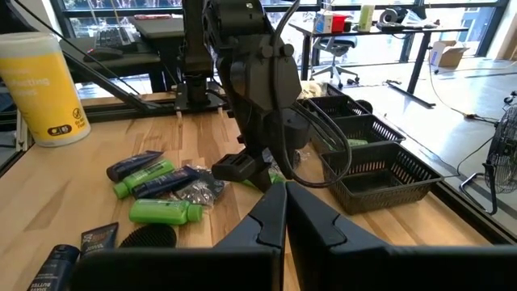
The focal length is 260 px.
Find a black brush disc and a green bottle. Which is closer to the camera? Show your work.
Black brush disc: at (155, 235), depth ≈ 35.0 cm
Green bottle: at (160, 168), depth ≈ 45.0 cm
Comparison: 35.0 < 45.0
Closer to the camera: black brush disc
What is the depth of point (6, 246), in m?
0.342
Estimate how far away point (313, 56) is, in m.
3.528
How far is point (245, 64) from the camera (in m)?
0.269
